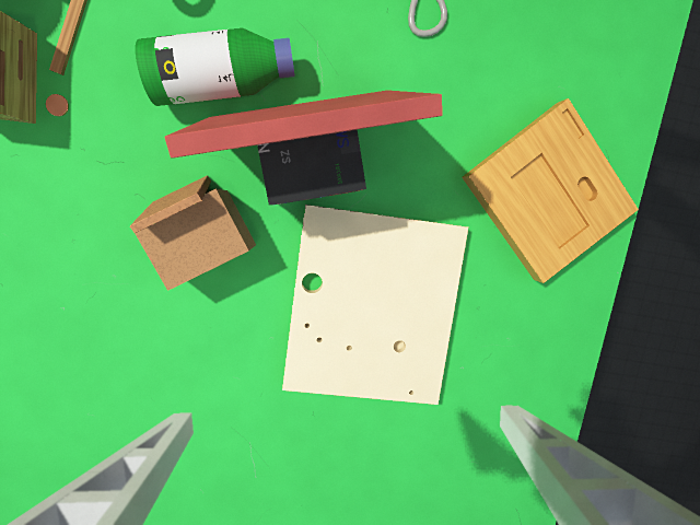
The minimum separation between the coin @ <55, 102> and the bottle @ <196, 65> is 0.08m.
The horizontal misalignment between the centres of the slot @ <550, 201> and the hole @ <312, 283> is 0.24m.
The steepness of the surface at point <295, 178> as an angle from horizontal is 0°.
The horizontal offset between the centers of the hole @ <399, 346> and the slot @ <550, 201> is 0.20m.
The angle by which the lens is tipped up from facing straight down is 9°.
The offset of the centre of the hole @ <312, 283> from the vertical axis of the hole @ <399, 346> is 0.11m.
